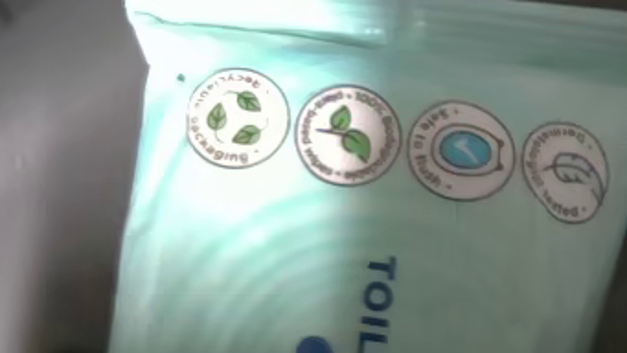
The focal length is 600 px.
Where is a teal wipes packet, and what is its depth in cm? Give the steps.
Position in the image: (394, 146)
Opposite edges: (126, 236), (609, 279)
Size in the image = √((609 - 126)² + (279 - 236)²) = 485 px
True size ≈ 7.9 cm
Depth = focal length × true size / size in the image = 600 × 7.9 / 485 = 9.8 cm
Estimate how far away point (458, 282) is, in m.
0.09
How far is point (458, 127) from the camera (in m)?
0.10
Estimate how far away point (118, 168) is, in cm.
10.4
